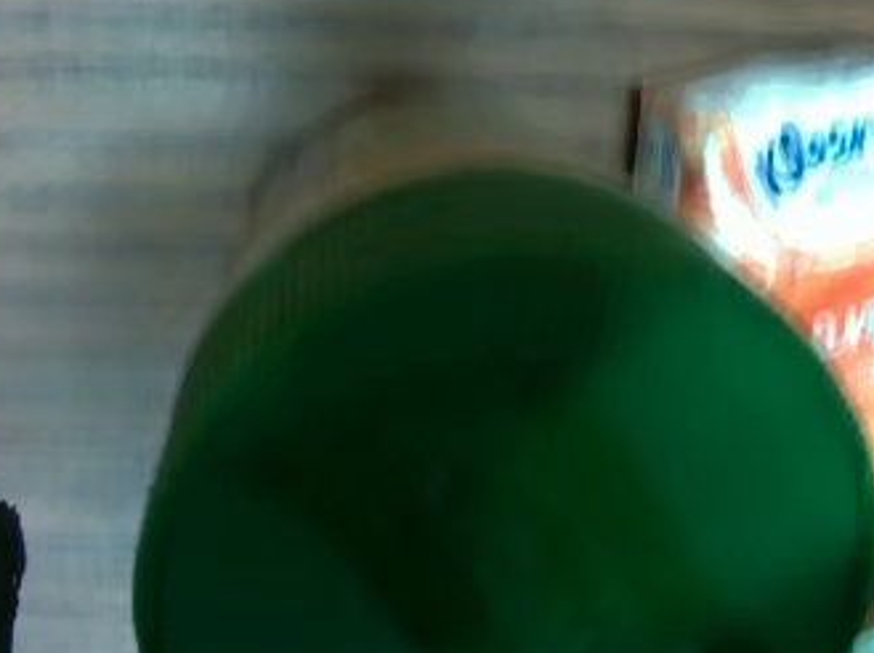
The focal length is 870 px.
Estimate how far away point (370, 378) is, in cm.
6.8
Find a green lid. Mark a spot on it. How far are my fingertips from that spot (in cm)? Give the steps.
Where the fingertips would meet: at (463, 540), depth ≈ 9.5 cm
Green lid: at (511, 497), depth ≈ 7.3 cm
Forward = object depth − fingertip depth = 7.3 − 9.5 = -2.2 cm
Right of the fingertips ≈ 0.4 cm
Down from the fingertips ≈ -1.2 cm
Total distance = √(forward² + right² + down²) = √((-2.2)² + 0.4² + (-1.2)²) = 2.5 cm
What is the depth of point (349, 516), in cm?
7.1
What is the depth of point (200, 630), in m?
0.072
